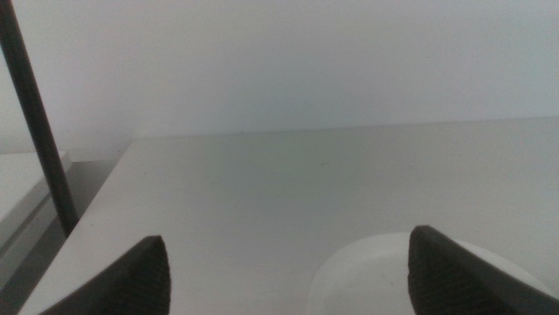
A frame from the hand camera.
The forward distance from the fingertips along the approach axis to the dark rod seen at (14, 51) is 27 centimeters.
The end effector points straight at the dark rod seen at (14, 51) after shifting 24 centimeters left and 3 centimeters up.
